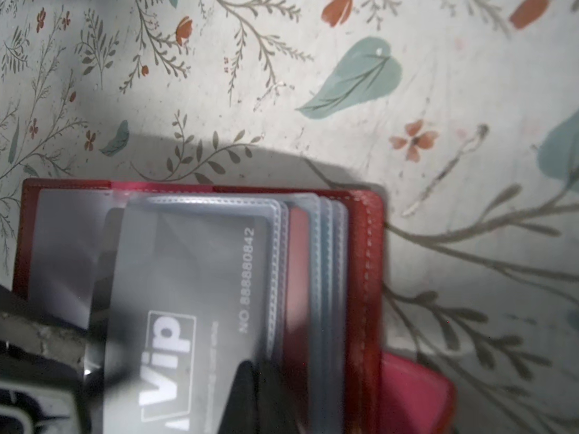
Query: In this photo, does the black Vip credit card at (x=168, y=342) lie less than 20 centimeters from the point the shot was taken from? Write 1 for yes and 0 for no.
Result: 1
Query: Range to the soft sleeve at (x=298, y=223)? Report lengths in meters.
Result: 0.095 meters.
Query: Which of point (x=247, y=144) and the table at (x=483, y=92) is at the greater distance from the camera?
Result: Point (x=247, y=144).
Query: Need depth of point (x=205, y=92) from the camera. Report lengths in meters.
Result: 0.145 meters.
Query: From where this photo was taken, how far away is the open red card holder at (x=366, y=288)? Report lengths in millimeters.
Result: 99 millimeters.
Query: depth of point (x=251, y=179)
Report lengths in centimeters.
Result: 13.1 centimeters.
